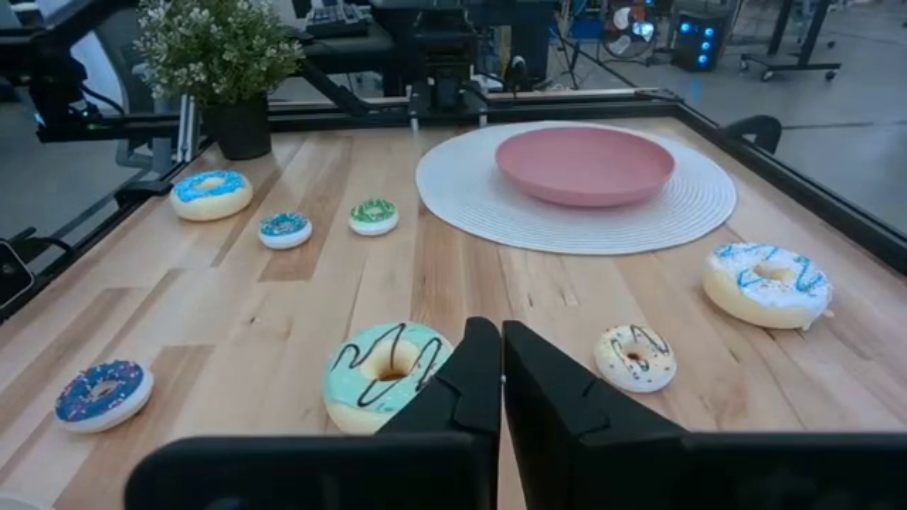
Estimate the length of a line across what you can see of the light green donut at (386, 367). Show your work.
True size ≈ 7.9 cm
Opposite edges: (331, 418), (424, 325)
Size in pixels = √((424 − 331)² + (418 − 325)²) = 132 px
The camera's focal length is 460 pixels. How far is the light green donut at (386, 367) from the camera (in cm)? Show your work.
Distance from the camera = focal length × true size ÷ size in pixels = 460 × 7.9 ÷ 132 = 27.5 cm
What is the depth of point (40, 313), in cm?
36.3
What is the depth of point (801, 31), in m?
3.800
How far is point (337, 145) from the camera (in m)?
0.664
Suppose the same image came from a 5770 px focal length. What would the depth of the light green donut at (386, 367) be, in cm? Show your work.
Distance from the camera = focal length × true size ÷ size in pixels = 5770 × 7.9 ÷ 132 = 345.3 cm
